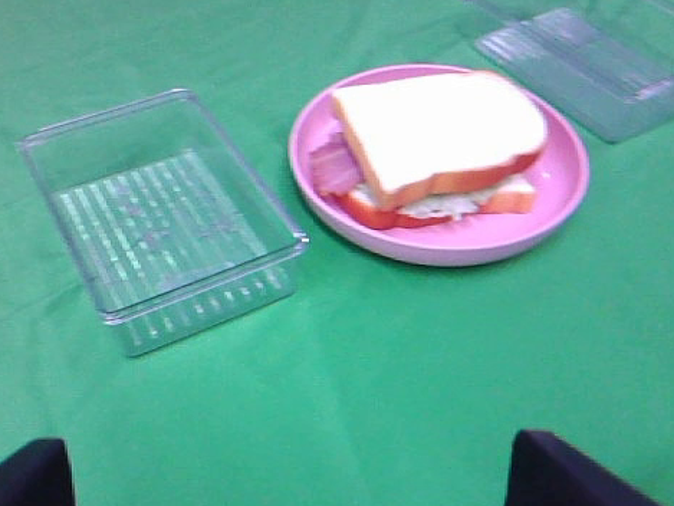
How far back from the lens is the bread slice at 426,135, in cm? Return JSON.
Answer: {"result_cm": 49.3}
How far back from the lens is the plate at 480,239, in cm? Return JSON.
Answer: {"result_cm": 49.1}
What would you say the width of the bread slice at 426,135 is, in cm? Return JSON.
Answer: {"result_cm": 13.8}
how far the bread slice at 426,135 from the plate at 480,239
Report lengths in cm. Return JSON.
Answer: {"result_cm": 8.1}
